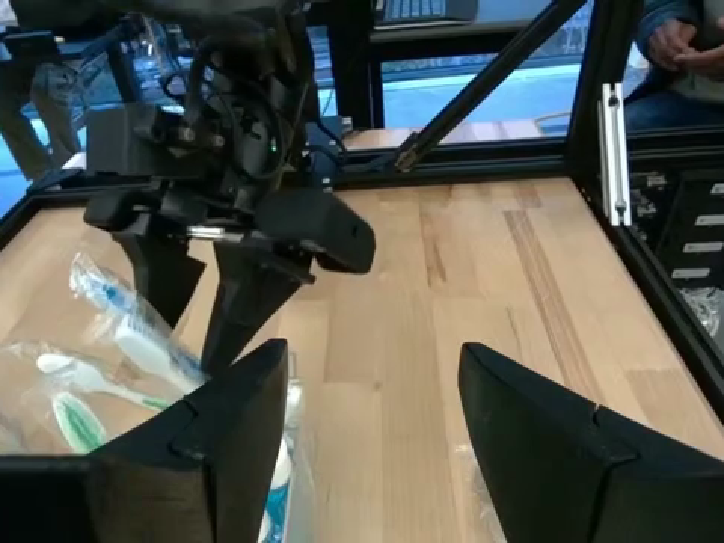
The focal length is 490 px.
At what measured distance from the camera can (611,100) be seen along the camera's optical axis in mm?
546

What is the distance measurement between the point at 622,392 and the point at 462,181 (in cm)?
33.0

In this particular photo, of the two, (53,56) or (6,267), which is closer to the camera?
(6,267)

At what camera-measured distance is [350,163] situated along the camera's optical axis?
65.0 cm

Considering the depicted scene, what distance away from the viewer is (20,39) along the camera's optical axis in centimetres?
160.5

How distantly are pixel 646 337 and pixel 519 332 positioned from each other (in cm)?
10.1

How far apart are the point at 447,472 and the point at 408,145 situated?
15.63 inches

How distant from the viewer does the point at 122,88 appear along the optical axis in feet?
6.688

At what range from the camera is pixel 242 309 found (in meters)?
0.247

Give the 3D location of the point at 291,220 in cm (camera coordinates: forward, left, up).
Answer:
(22.8, 3.3, 2.4)

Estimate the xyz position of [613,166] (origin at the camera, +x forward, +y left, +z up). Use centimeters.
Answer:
(54.2, -26.8, 11.2)

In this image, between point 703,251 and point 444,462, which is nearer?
point 444,462

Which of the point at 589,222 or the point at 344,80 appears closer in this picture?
the point at 589,222

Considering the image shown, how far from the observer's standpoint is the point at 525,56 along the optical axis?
53.1 cm

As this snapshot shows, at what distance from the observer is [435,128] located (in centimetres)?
58.9

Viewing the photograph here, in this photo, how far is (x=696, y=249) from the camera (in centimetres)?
66.7

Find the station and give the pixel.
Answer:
(127,376)

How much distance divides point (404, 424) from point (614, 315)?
216 mm
